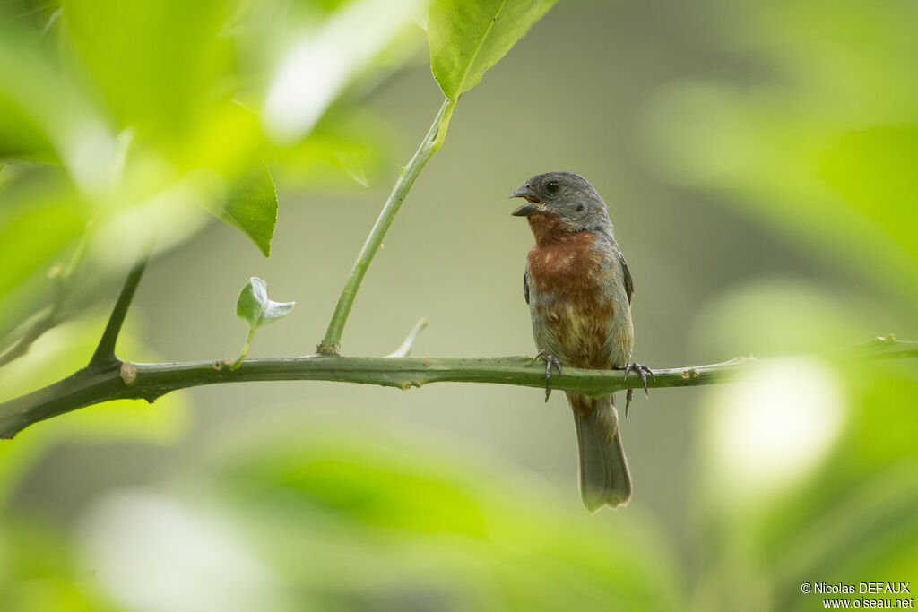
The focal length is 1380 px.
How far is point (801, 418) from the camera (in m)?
0.242
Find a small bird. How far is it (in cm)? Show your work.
Location: (582, 315)
Edge pixels: (558, 173), (612, 505)
Size in pixels = √((612 - 558)² + (505 - 173)²) = 336 px
Actual size ≈ 10.1 cm
Depth = focal length · actual size / size in pixels = 1380 · 10.1 / 336 = 41.5 cm
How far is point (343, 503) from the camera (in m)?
0.222
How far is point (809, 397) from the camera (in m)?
0.242
